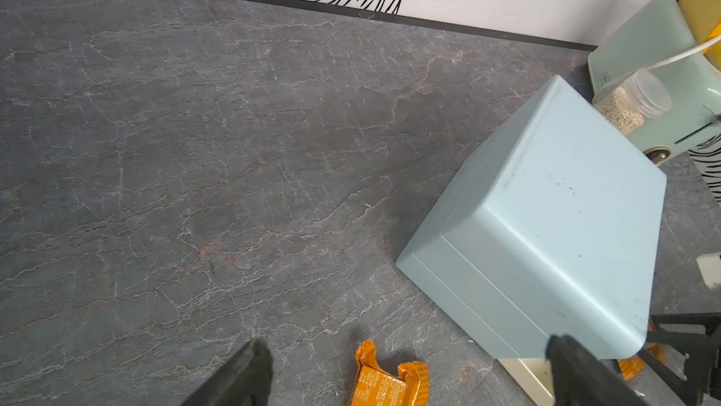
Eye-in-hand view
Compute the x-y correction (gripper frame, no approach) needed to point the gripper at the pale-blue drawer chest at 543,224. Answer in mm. right by 88 mm, then down by 42 mm
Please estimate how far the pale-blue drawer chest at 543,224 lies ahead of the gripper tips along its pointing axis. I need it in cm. around 11.3 cm
